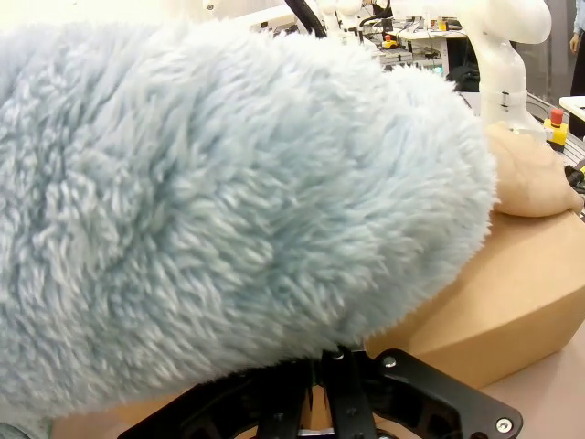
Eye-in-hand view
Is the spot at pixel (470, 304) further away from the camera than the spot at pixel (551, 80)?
nope
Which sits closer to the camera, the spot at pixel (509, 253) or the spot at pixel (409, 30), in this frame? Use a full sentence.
In the depth comparison of the spot at pixel (509, 253) and the spot at pixel (409, 30), the closer one is the spot at pixel (509, 253).
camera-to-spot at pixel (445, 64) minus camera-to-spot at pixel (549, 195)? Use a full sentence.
The difference in camera distance, the spot at pixel (445, 64) minus the spot at pixel (549, 195), is 188.5 cm.
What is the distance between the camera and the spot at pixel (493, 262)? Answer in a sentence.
The distance from the camera to the spot at pixel (493, 262) comes out to 17.2 cm.
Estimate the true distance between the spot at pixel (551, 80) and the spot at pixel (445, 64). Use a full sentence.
Between the spot at pixel (551, 80) and the spot at pixel (445, 64), the distance is 167.2 cm.
